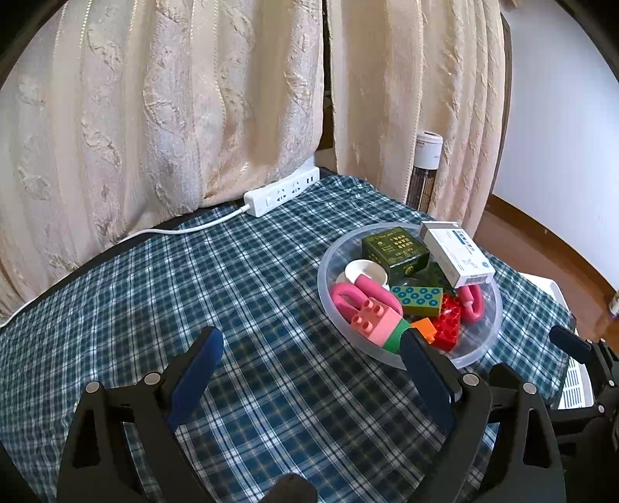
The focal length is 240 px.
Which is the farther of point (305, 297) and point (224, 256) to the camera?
point (224, 256)

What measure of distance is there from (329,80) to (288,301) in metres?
0.48

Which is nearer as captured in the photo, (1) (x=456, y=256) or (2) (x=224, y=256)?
(1) (x=456, y=256)

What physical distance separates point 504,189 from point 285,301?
2.54 meters

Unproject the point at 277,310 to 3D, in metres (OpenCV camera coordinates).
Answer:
(-0.037, 0.054, 0.263)

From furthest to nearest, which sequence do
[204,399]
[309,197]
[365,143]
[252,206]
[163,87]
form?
[365,143] > [309,197] > [252,206] > [163,87] > [204,399]

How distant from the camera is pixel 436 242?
253 mm

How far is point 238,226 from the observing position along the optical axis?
40.0 centimetres

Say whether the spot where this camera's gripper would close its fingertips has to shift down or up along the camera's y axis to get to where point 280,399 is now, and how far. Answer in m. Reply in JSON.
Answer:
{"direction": "down", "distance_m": 0.087}

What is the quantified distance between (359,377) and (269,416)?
88 mm

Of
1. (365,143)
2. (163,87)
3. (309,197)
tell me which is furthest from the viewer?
(365,143)

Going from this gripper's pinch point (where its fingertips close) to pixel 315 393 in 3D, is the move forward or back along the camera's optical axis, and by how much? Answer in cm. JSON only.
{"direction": "forward", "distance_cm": 6.0}

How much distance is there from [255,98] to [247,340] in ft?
1.40

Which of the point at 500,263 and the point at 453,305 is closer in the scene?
the point at 453,305

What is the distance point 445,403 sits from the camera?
0.206 ft

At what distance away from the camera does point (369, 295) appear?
0.23 m

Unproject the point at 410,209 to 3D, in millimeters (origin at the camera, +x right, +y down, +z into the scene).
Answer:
(190, -101, 420)

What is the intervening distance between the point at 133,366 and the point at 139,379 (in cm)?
2.1

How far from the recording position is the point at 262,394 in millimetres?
190

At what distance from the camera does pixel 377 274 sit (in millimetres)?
265

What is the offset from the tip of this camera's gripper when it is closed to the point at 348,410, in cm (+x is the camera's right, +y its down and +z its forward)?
(3.3, 9.3, 4.5)

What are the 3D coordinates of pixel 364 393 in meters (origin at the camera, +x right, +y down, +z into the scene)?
(0.048, 0.117, 0.186)

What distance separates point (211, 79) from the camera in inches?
11.61

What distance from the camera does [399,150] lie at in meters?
0.51

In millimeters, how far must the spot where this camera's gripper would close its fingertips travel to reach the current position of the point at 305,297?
143

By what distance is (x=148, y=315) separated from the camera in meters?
0.26

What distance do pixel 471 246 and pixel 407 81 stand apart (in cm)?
40.5
